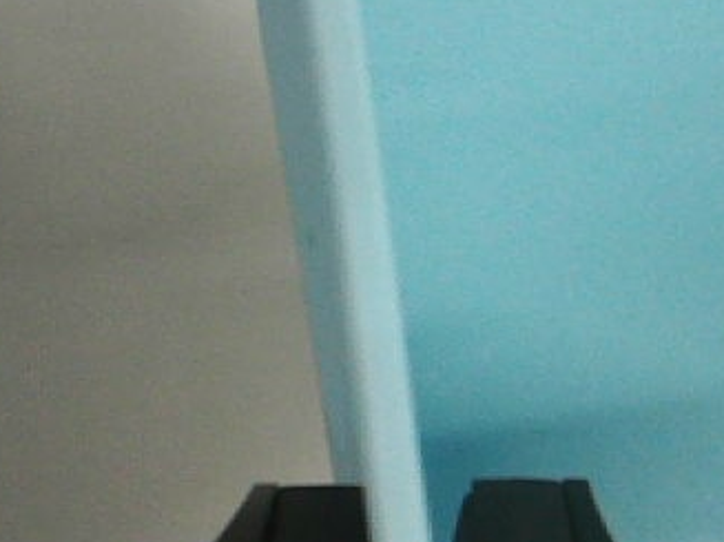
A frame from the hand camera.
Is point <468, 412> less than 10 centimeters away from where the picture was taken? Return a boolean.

false

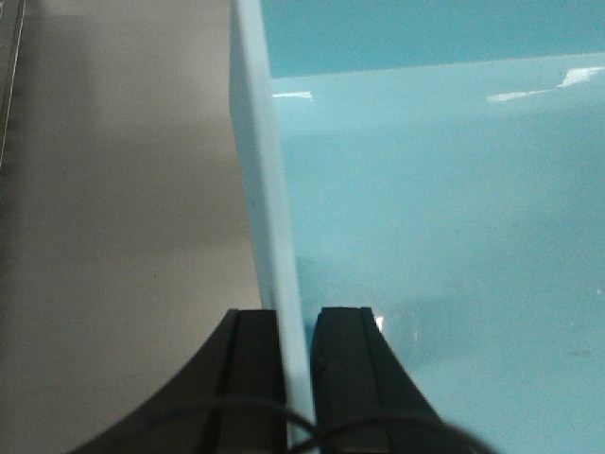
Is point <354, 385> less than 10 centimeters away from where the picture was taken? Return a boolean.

true

